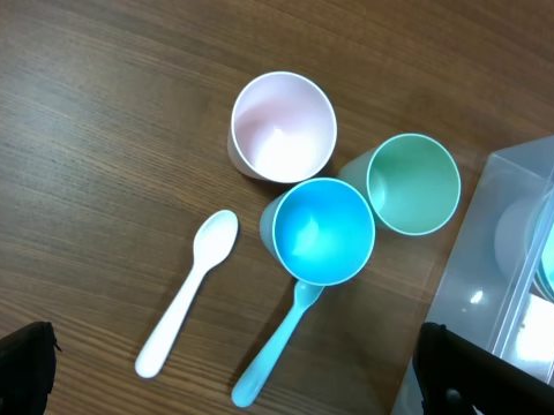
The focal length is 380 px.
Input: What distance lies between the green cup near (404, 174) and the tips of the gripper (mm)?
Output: Around 288 millimetres.
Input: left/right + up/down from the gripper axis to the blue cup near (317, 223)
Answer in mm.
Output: Right: 72 millimetres; down: 86 millimetres.
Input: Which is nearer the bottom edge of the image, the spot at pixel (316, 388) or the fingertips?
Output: The spot at pixel (316, 388).
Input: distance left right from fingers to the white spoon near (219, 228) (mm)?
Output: Left: 15 millimetres.
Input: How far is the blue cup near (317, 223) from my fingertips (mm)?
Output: Around 250 millimetres.
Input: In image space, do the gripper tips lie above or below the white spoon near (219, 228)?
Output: Below.
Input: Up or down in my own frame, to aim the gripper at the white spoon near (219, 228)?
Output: Down.
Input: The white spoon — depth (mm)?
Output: Around 328 millimetres.
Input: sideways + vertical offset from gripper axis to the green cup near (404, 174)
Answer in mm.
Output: Right: 149 millimetres; down: 47 millimetres.
